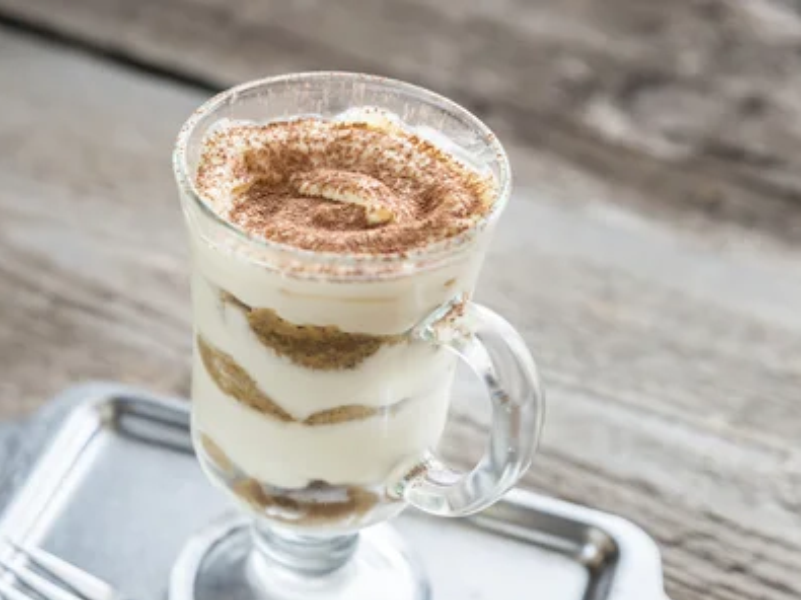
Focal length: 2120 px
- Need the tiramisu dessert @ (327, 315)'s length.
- 95 millimetres
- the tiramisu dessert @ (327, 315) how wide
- 60 millimetres
